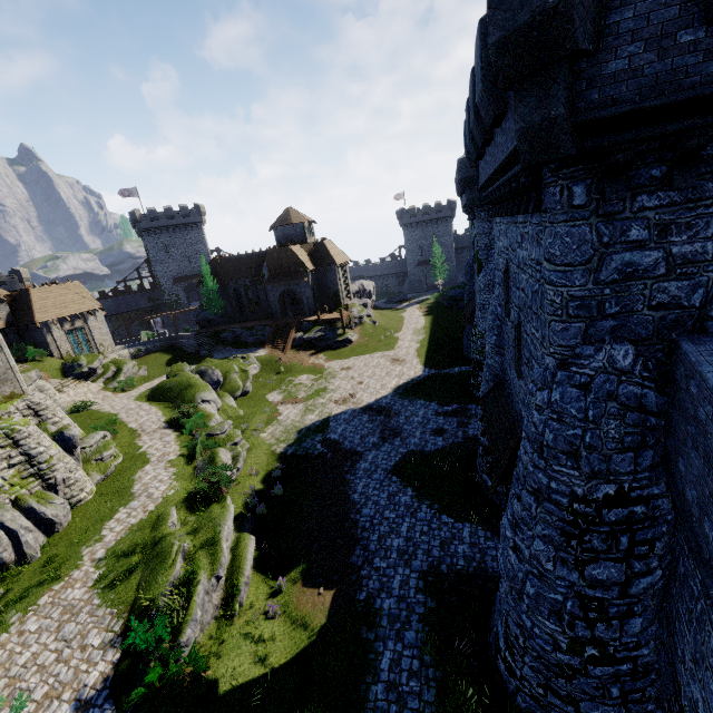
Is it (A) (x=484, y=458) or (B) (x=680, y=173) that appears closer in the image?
(B) (x=680, y=173)

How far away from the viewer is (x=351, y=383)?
33.4 meters

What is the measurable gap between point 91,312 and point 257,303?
1958cm

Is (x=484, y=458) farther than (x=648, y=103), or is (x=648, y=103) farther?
(x=484, y=458)

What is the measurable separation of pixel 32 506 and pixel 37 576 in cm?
323

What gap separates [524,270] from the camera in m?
9.70

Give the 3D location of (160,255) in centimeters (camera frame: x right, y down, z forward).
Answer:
(-3416, -1761, 6228)

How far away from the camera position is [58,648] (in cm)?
1158

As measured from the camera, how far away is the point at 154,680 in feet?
33.8

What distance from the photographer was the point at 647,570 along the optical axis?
25.9 ft

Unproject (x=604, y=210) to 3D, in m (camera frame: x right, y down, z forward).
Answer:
(4.48, -2.65, 6.45)

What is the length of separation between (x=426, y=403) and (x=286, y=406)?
1187 centimetres

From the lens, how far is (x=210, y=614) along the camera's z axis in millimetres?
12547

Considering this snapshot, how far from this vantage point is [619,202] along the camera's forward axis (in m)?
6.36

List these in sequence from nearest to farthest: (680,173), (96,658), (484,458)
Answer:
(680,173) → (96,658) → (484,458)

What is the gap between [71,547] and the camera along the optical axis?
50.9 feet

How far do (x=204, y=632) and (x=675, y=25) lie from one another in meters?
18.5

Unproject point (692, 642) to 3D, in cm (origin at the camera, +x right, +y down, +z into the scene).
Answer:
(665, 565, 705)

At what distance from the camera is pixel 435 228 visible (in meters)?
72.6

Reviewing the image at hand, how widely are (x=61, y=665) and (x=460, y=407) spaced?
78.5 ft

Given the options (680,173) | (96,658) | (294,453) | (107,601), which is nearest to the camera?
(680,173)

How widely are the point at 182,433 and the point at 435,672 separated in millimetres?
19968

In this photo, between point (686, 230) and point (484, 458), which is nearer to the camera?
point (686, 230)
